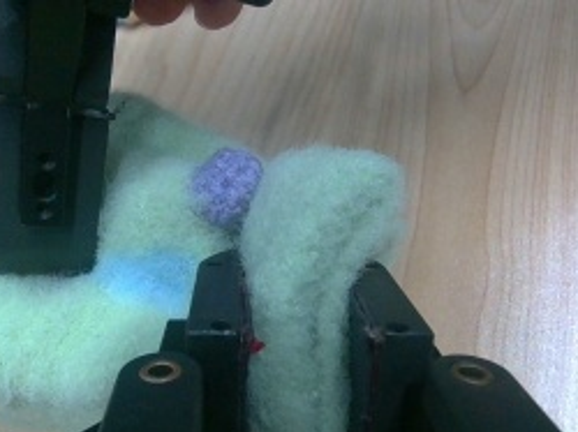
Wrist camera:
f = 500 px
How wide do my fingers need to spread to hold the small purple pompom @ x=227, y=174? Answer in centimeters.
1.2 cm
What's the depth of the pale green plush toy @ x=3, y=347 in this frame? Answer in centimeters.
8.9 cm
how far away is the small purple pompom @ x=227, y=174 from the pale green plush toy @ x=3, y=347
Answer in centimeters.
5.1 cm
